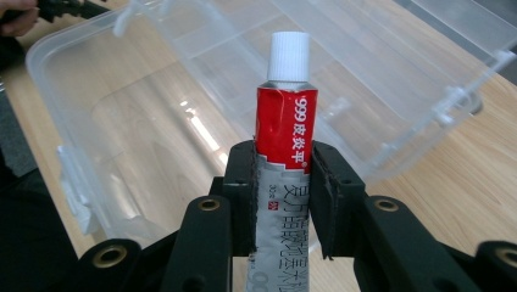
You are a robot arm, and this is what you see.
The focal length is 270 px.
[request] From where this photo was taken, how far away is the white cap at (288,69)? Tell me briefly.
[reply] Close to 92 millimetres.
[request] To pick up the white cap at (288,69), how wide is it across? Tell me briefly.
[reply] Probably around 14 millimetres.
